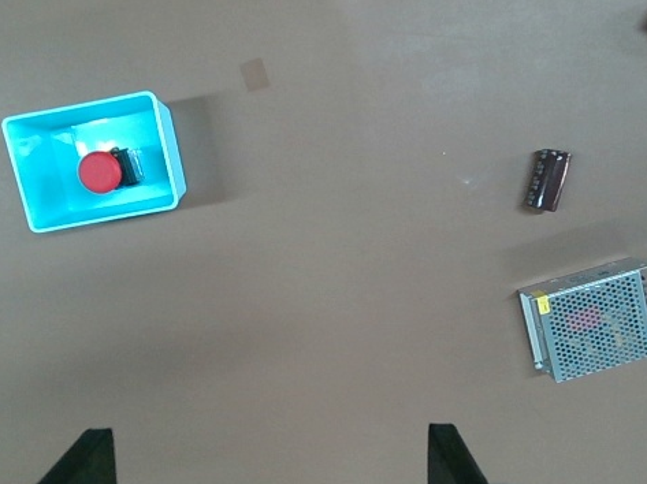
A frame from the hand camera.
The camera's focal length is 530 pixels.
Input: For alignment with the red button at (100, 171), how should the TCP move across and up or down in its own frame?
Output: You'd move 17.8 centimeters left and 9.5 centimeters up.
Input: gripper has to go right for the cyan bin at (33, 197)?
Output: no
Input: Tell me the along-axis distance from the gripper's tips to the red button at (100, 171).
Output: Around 32.3 centimeters forward.
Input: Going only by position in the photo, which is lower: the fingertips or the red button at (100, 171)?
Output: In the photo, the fingertips appear lower than the red button at (100, 171).
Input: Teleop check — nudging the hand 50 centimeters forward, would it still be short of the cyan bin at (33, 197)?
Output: no
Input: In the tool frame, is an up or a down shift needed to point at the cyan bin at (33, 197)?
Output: It's up.
